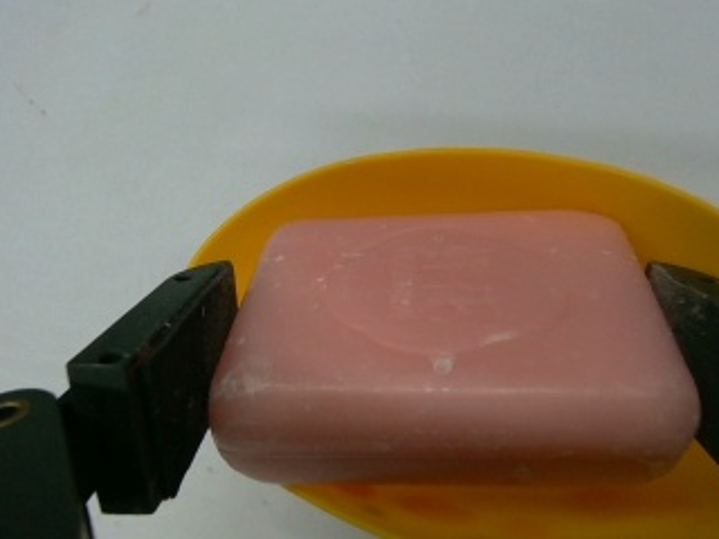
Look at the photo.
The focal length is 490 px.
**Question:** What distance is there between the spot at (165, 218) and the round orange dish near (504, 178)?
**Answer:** 15.1 cm

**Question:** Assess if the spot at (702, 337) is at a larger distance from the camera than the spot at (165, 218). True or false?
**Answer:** false

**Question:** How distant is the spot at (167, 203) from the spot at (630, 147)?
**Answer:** 17.1 cm

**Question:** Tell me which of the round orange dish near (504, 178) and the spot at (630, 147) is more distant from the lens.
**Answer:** the spot at (630, 147)

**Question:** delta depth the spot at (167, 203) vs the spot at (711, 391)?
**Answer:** 13.1 cm

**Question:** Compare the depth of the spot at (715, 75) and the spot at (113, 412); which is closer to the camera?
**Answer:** the spot at (113, 412)

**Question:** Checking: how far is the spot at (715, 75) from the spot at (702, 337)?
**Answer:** 11.6 cm

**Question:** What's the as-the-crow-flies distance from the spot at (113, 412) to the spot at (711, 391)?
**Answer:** 8.6 cm

